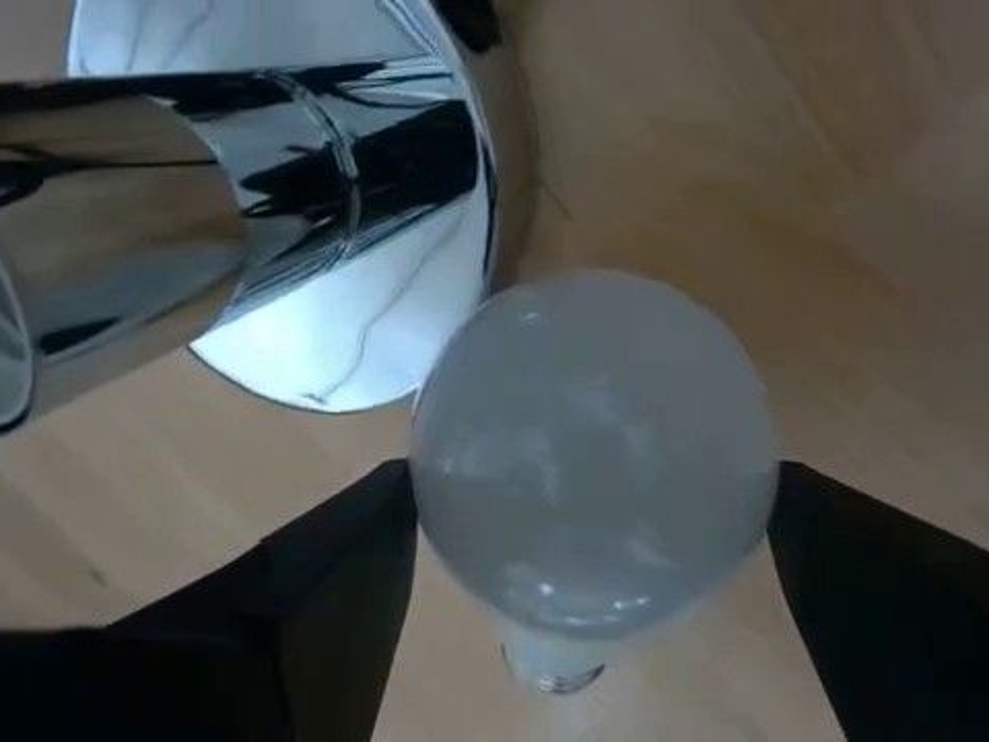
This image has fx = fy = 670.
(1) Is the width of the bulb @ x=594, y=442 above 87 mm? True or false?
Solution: false
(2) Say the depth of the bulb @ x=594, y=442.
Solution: 8.7 cm
